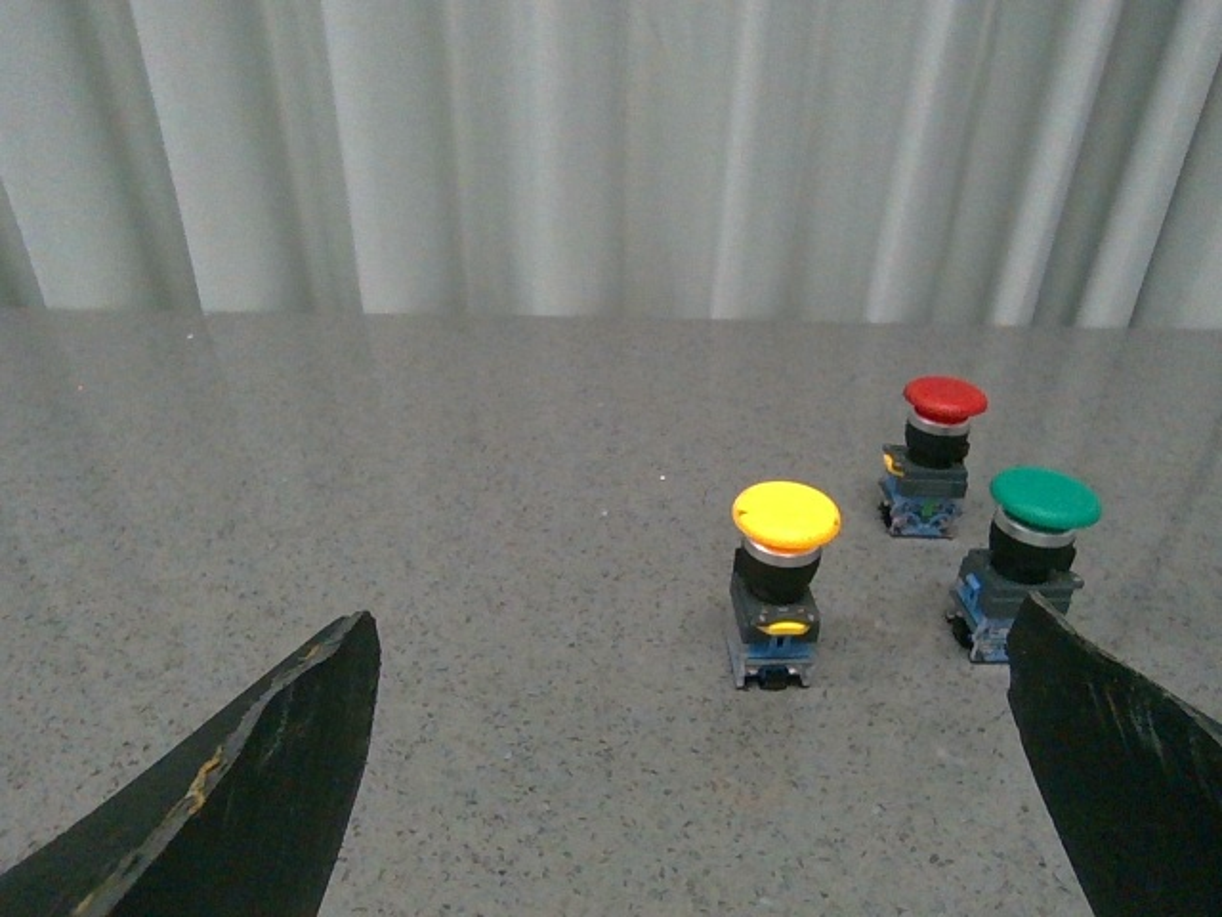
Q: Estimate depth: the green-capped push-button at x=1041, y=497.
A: 11 inches
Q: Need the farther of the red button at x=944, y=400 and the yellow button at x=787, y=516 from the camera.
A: The red button
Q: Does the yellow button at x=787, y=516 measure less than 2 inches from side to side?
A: Yes
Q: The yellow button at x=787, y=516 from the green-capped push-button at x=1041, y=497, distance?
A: 4 inches
